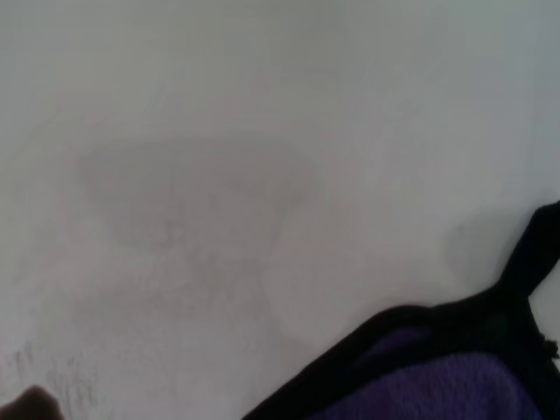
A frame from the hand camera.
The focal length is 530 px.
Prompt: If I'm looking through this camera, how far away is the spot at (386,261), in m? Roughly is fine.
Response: Around 0.23 m.

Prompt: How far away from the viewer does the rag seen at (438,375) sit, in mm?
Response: Around 211 mm.

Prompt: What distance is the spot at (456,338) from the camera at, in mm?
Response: Around 215 mm.

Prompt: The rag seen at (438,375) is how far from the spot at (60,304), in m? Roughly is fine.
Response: Around 0.17 m.

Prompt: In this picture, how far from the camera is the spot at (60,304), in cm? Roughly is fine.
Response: Around 24 cm.

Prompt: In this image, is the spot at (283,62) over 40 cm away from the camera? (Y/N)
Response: N.

